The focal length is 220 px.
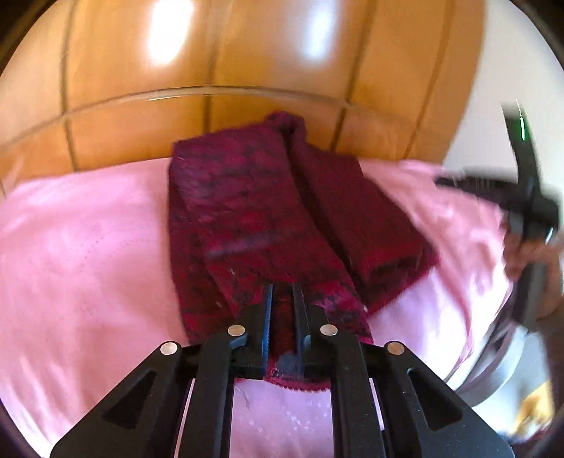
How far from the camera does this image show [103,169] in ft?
1.15

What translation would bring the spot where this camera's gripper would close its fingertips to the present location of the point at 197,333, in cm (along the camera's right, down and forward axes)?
(-6.7, 4.5, 2.1)

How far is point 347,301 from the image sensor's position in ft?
0.56

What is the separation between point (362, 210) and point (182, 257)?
24.9cm

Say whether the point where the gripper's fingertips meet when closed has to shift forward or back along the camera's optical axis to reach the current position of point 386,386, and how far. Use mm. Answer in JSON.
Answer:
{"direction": "back", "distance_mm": 79}

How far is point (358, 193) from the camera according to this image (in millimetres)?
342

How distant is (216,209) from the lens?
23.9cm

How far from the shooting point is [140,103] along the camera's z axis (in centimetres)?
34.7

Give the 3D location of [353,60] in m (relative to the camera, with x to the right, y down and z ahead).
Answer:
(0.202, -0.482, 0.436)

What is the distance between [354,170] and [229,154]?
10.99 inches

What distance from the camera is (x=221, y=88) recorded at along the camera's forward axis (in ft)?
1.34

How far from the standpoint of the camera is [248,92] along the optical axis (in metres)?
0.44

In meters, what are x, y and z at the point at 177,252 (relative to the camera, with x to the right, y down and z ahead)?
(-0.111, 0.021, 0.214)

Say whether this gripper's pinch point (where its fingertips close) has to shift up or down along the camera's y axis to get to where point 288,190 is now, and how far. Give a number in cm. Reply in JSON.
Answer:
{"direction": "up", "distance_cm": 9.0}

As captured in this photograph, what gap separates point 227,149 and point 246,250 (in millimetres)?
134

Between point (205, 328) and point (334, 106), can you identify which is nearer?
point (205, 328)

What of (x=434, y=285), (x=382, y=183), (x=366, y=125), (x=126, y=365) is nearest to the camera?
(x=126, y=365)

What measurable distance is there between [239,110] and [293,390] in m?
0.55

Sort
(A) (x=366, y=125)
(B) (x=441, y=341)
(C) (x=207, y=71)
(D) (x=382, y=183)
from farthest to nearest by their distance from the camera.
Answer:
(A) (x=366, y=125), (D) (x=382, y=183), (C) (x=207, y=71), (B) (x=441, y=341)

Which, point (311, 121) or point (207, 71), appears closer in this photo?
point (207, 71)

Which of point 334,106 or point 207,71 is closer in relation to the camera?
point 207,71

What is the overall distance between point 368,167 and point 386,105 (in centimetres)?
27.0

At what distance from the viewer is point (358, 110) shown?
57.0 centimetres

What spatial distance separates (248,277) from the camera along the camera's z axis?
0.602ft

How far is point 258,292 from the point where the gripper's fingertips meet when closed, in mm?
45

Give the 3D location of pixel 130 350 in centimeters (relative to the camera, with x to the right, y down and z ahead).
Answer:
(-13.8, 10.7, 14.1)

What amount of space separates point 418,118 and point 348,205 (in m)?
0.71
